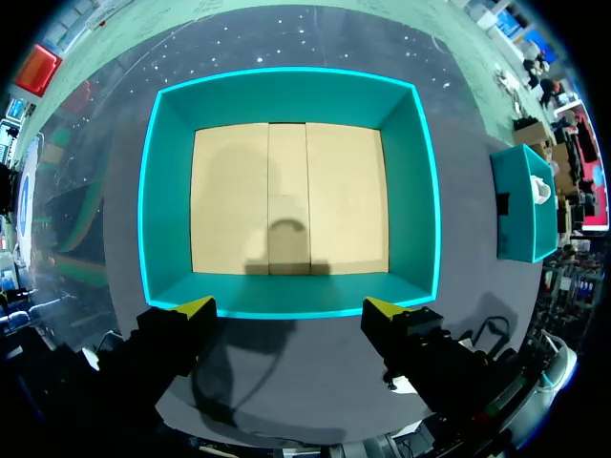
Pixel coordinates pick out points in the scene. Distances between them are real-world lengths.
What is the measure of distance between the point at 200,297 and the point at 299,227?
18.9 centimetres

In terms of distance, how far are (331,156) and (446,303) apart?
0.416 meters

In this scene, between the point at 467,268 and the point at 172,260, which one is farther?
the point at 467,268

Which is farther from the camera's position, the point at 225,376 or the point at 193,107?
the point at 225,376

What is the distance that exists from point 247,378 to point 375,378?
0.954 ft

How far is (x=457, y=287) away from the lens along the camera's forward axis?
1.163 feet

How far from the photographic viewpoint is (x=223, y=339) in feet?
1.103

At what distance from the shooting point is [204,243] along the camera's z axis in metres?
0.329

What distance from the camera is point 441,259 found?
35.0cm

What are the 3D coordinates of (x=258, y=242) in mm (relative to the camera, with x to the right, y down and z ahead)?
(-67, 24, 331)

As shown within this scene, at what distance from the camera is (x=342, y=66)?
1.086ft

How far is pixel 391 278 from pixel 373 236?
0.081 m

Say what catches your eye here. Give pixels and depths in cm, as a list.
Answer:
- shoebox [287,77]: 21.2 cm

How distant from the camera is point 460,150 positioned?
347 millimetres

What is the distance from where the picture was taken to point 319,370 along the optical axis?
0.344 metres

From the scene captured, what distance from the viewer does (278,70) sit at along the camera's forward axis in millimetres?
198

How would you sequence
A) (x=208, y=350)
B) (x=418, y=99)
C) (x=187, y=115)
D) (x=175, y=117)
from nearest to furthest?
(x=418, y=99), (x=175, y=117), (x=187, y=115), (x=208, y=350)

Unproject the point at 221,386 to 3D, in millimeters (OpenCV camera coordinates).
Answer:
(-178, 369, 337)
